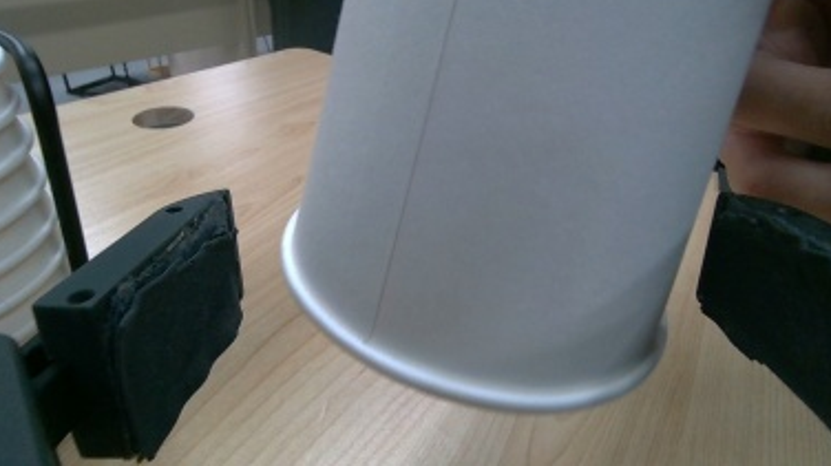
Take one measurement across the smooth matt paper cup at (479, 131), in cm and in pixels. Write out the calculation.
Actual size ~ 7.0 cm
Edge pixels: (328, 94), (703, 187)
Apparent size = sqrt((703 - 328)**2 + (187 - 94)**2) = 386 px
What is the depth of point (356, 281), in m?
0.089
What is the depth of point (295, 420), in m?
0.192
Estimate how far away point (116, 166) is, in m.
0.344
